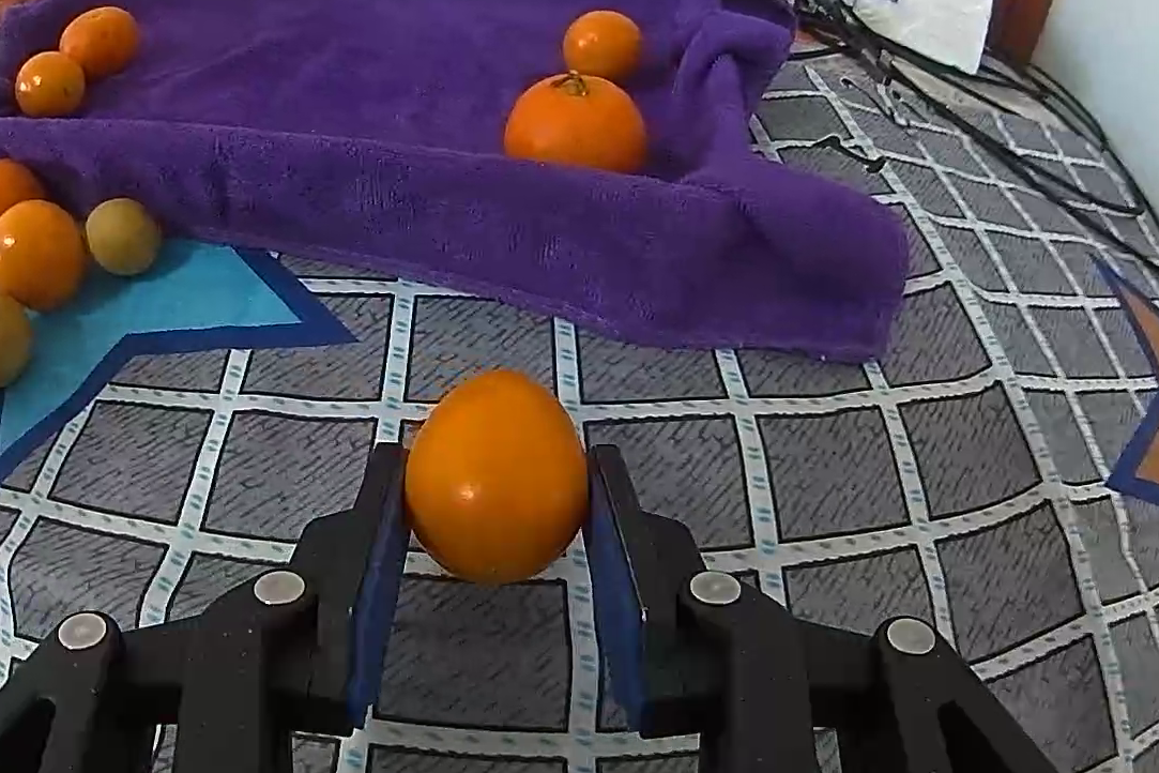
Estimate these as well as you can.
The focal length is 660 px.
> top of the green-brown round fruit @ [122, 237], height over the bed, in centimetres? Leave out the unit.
2.2
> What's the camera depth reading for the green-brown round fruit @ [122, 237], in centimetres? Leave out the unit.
16.9
